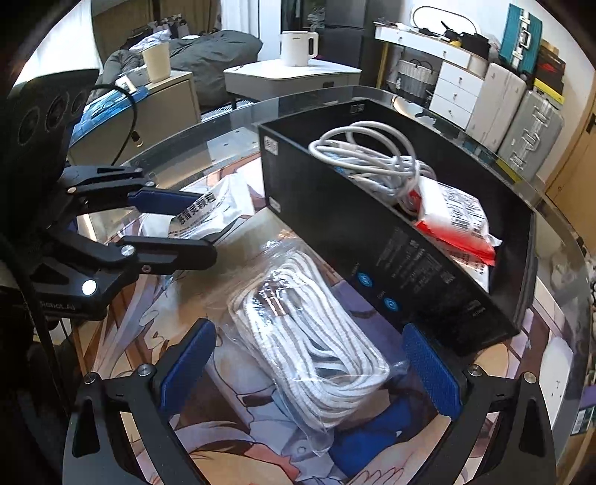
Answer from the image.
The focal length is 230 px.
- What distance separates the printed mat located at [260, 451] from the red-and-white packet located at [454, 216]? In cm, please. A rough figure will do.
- Straight line: 17 centimetres.
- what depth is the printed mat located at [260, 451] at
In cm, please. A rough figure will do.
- It's about 9 centimetres away.
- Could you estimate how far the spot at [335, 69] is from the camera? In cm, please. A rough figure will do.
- Depth: 88 centimetres.
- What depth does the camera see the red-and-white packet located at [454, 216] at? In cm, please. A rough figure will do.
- The red-and-white packet located at [454, 216] sits about 11 centimetres away.
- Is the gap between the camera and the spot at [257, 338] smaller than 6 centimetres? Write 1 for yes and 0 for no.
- 0
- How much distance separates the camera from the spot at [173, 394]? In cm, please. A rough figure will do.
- 6 centimetres from the camera.
